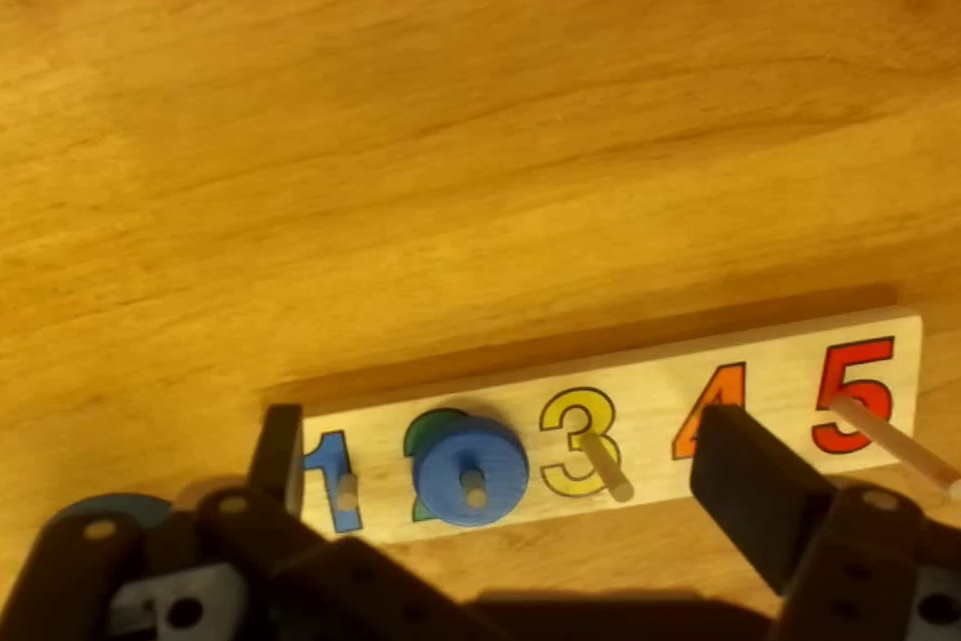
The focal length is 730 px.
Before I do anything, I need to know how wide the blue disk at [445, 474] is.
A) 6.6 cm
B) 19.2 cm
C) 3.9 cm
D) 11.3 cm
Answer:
C)
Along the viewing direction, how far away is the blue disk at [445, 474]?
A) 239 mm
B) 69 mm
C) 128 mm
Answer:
A)
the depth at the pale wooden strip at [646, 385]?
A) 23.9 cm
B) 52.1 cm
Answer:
A)
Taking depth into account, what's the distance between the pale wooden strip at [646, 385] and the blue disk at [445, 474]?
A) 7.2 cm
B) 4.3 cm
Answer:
A)
